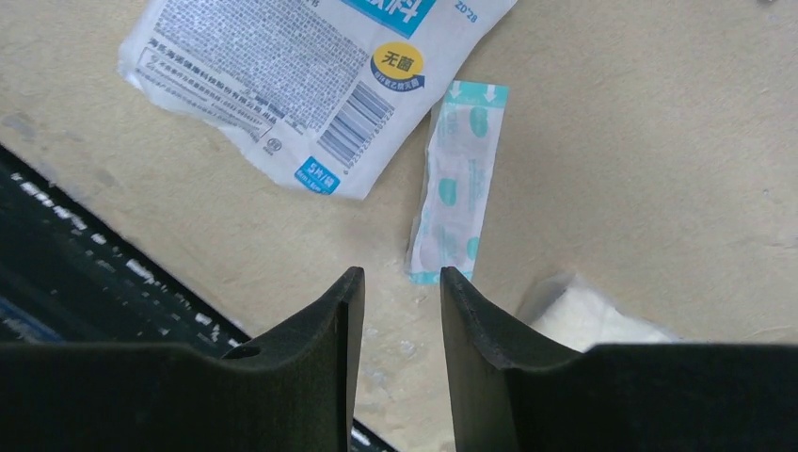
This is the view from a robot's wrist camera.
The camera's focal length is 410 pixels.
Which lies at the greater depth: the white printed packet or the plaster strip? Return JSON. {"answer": "plaster strip"}
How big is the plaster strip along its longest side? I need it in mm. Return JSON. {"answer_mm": 88}
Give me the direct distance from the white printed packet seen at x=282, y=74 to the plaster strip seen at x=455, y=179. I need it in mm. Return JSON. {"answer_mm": 77}
